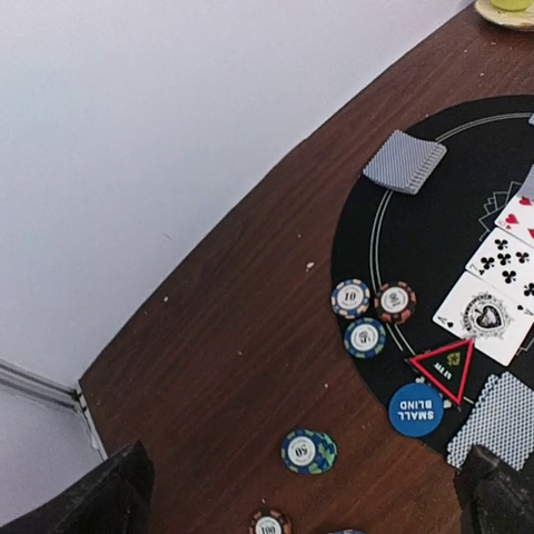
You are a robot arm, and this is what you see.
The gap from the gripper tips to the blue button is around twenty-four centimetres.
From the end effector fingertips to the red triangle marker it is twenty-five centimetres.
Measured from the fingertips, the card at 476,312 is twenty-eight centimetres away.
